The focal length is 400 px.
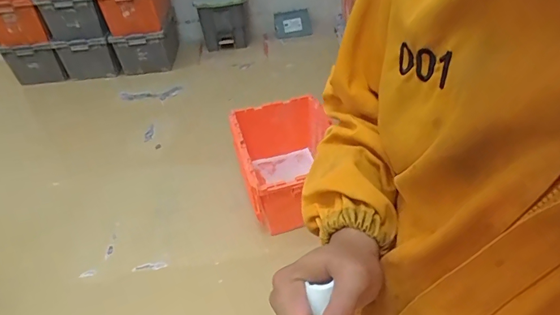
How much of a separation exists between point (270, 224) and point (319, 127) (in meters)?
0.571

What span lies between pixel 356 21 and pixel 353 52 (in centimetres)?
2.9

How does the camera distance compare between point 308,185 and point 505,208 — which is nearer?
point 505,208

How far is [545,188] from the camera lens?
18.0 centimetres

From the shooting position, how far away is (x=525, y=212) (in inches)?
7.53

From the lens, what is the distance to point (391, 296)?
1.013 ft

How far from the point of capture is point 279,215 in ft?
5.618

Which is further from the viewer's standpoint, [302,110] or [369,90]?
[302,110]

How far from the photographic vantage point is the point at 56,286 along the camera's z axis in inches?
80.09

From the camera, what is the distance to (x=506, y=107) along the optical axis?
0.187m

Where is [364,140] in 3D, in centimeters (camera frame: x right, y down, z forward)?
(8.2, -1.6, 38.6)

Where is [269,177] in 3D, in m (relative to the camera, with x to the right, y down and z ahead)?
(-0.056, 0.107, 2.120)

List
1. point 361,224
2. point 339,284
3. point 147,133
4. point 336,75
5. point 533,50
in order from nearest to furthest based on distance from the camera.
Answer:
point 533,50, point 339,284, point 361,224, point 336,75, point 147,133

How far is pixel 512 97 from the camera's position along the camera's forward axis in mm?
185

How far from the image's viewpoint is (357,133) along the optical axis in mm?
388

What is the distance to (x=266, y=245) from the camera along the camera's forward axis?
5.834 feet

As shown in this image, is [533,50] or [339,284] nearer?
[533,50]

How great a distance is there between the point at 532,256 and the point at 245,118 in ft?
6.118

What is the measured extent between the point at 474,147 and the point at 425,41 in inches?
3.01

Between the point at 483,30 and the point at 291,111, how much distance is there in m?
1.917

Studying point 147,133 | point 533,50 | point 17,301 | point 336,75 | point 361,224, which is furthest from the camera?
point 147,133

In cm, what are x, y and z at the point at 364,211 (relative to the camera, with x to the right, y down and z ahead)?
(7.1, 4.5, 33.5)

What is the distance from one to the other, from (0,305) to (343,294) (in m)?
2.071
